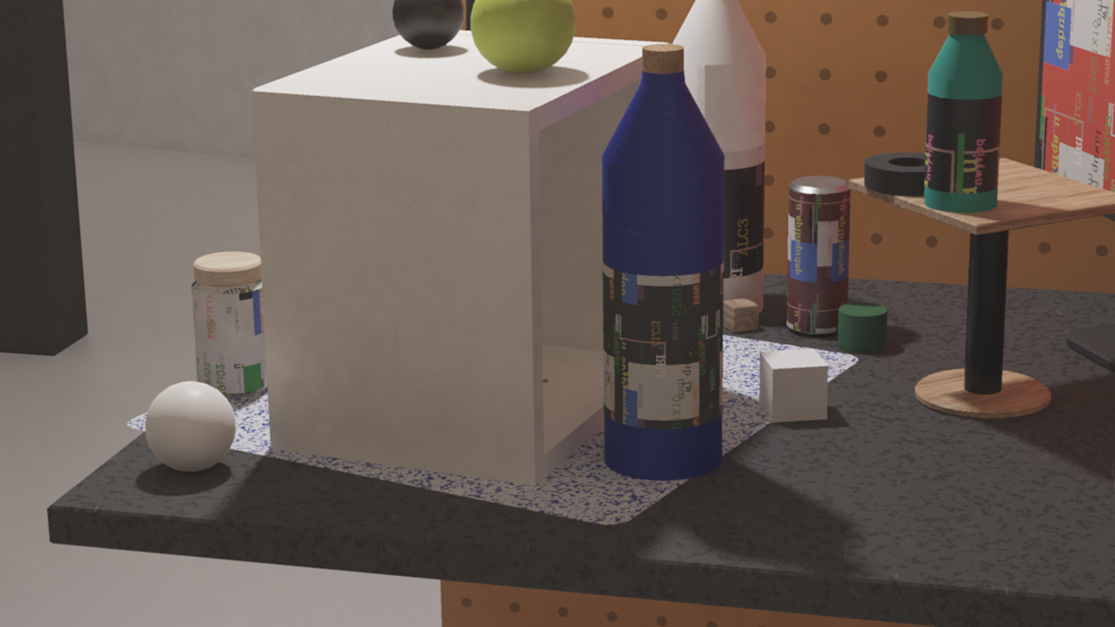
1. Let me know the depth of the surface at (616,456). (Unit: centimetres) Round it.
168
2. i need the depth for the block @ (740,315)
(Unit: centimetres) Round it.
200
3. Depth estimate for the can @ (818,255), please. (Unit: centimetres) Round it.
197
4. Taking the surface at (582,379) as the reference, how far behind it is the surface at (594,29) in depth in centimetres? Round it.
55
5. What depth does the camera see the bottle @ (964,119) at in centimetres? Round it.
169
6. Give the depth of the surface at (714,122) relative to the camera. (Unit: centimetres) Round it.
199
